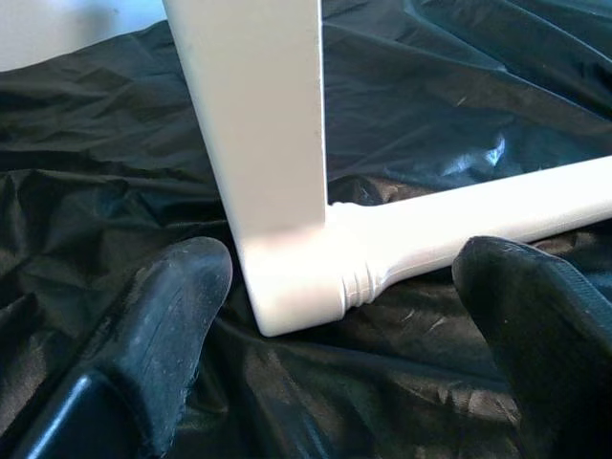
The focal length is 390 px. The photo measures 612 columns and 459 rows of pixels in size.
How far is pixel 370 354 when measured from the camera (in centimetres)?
16.2

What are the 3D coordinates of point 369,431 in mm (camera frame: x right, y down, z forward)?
(22, 77, 148)

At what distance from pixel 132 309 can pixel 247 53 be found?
7.1 cm

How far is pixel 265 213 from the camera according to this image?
14.0 centimetres

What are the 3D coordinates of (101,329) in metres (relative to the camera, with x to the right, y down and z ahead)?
(-0.032, 0.016, 0.060)

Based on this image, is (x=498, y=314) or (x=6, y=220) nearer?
(x=498, y=314)

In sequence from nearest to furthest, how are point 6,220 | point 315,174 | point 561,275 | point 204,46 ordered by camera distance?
point 561,275
point 204,46
point 315,174
point 6,220

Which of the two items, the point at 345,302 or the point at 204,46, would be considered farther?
the point at 345,302

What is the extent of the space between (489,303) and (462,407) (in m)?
0.083

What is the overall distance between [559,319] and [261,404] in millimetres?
120

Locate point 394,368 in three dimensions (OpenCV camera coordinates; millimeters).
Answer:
(34, 56, 157)

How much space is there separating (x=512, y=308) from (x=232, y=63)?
88 millimetres

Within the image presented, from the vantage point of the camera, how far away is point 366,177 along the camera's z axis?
8.95 inches

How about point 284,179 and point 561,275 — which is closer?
point 561,275

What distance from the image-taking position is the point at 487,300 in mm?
87

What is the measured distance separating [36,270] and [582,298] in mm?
247

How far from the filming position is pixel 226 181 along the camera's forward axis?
0.427ft

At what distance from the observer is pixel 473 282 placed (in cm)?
9.3

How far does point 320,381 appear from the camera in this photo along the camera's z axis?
0.157 meters

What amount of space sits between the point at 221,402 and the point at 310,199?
0.088 m

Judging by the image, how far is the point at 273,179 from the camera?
0.430 feet

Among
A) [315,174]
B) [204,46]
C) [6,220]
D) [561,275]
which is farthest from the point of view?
[6,220]

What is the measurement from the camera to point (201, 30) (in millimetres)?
95
